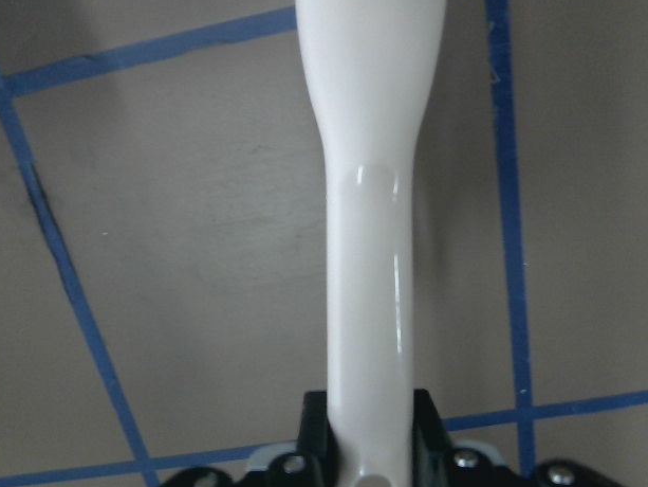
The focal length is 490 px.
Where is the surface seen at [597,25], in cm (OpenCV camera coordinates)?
(12.2, -9.7, 21.4)

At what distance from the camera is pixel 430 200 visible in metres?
0.246

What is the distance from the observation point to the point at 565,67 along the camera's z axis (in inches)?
8.69

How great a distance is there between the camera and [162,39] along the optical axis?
8.97 inches

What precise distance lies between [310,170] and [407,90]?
116mm

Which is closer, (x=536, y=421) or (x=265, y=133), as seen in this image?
(x=265, y=133)

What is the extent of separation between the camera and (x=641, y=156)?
0.232 metres

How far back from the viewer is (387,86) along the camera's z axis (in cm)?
13.1

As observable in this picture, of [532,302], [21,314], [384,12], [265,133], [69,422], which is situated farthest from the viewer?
[69,422]

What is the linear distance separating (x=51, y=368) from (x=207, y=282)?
11.6 cm

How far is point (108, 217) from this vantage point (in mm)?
260

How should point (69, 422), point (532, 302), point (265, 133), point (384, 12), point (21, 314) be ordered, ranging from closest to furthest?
point (384, 12)
point (265, 133)
point (532, 302)
point (21, 314)
point (69, 422)

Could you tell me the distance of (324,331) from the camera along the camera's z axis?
0.276 m

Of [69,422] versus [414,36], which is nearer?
[414,36]

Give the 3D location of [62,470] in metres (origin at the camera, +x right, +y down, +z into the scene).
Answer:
(-0.170, 0.148, 0.321)

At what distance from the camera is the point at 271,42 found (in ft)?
0.739

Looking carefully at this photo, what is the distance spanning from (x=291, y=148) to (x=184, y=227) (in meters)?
0.071

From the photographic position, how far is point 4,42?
23.2 centimetres

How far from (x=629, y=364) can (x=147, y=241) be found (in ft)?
0.904

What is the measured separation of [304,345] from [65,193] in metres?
0.152

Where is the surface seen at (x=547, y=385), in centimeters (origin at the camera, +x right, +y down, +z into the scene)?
(12.8, 8.2, 27.9)

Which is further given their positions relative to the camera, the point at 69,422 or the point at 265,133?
the point at 69,422

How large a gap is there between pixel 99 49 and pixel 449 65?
16.4 centimetres
